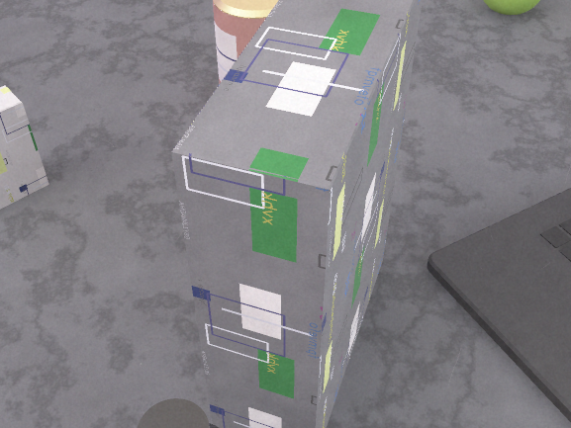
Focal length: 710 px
closer one (point 142,188, point 361,316) = Point 361,316.
distance camera to point 369,275 = 18.3 inches.
direct distance point 361,316–point 142,188 = 8.7 inches.
farther from viewpoint point 464,158 vs point 413,38 = Point 464,158.
lens-to-point 524,215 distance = 21.6 inches.
point 260,187 depth from viewpoint = 10.6 inches.
direct distance point 464,158–point 369,275 = 7.8 inches.
